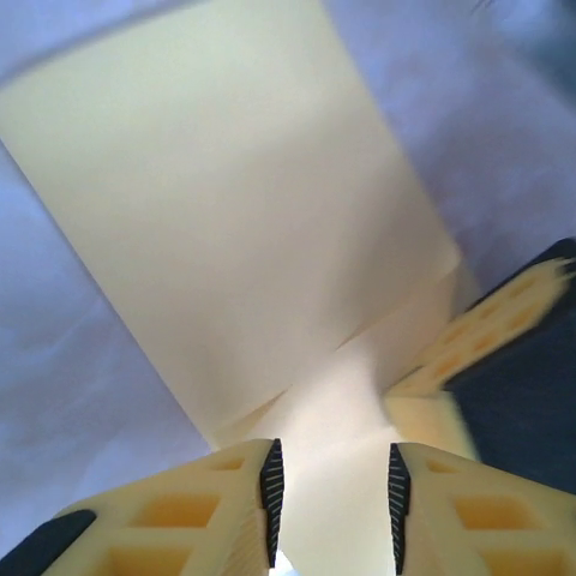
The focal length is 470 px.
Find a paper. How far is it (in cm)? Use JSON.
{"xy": [209, 150], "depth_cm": 13.3}
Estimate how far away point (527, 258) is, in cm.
16.7
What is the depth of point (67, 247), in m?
0.121
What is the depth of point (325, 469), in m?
0.141
